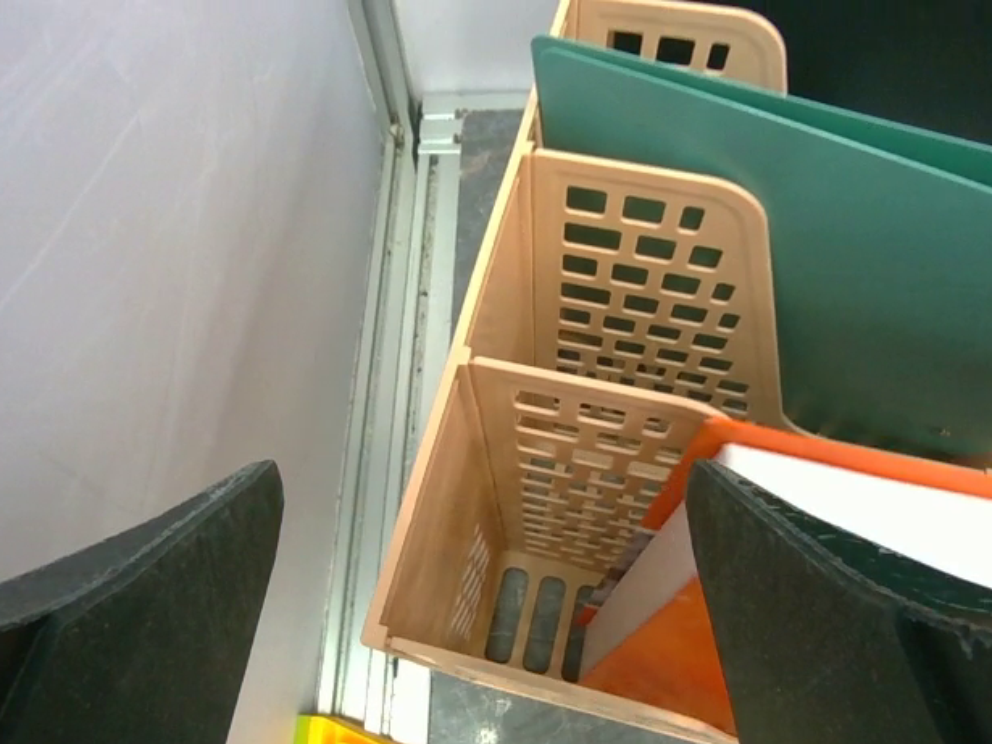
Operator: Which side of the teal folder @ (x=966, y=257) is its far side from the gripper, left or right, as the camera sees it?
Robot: right
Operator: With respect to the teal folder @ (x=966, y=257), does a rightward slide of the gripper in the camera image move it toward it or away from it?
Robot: toward it
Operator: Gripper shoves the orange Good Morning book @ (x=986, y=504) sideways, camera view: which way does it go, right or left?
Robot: right
